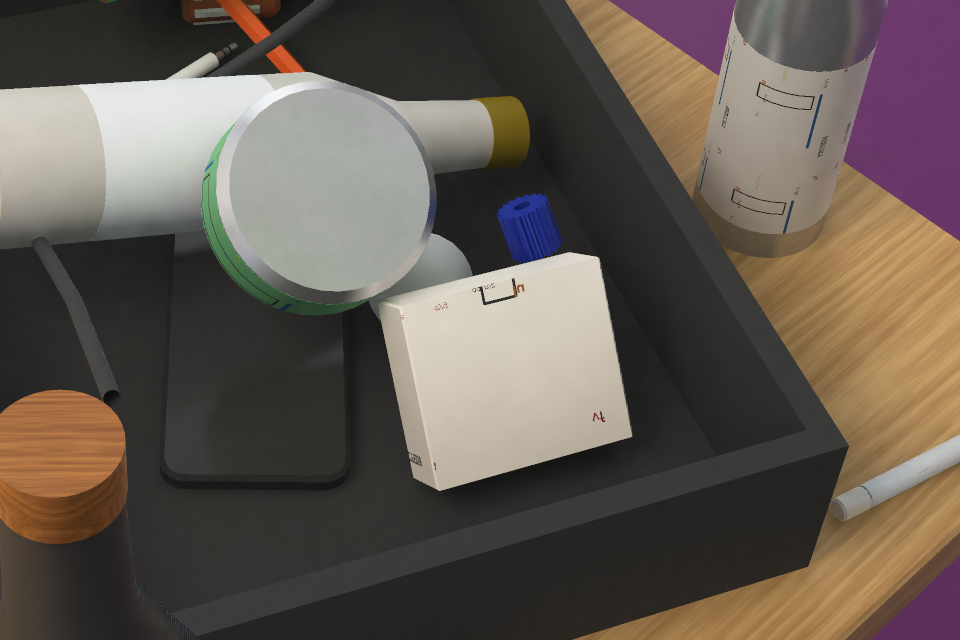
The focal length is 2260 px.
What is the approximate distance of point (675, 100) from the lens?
102.9 cm

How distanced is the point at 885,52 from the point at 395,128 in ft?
5.614

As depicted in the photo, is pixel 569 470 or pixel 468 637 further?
pixel 569 470

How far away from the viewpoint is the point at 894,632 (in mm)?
1973

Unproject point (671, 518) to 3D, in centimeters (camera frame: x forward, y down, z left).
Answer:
(79.5, 7.0, -6.7)

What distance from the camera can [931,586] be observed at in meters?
2.009

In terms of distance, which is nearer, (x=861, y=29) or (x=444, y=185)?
(x=861, y=29)

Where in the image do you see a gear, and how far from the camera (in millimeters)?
(529,228), 875 millimeters

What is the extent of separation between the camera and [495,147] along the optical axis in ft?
3.079

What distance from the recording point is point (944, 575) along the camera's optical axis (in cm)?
201.8

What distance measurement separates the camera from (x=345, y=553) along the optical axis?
2.773ft

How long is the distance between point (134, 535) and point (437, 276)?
155 mm

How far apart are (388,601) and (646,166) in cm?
22.4

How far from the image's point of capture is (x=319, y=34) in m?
1.033

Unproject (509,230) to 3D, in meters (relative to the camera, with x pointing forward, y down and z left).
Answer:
(0.879, -0.035, -0.011)

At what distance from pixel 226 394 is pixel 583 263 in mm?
149

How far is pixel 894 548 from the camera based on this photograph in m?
0.872

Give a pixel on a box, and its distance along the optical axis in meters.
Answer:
[505,369], 0.848 meters

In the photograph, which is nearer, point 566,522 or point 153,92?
point 566,522
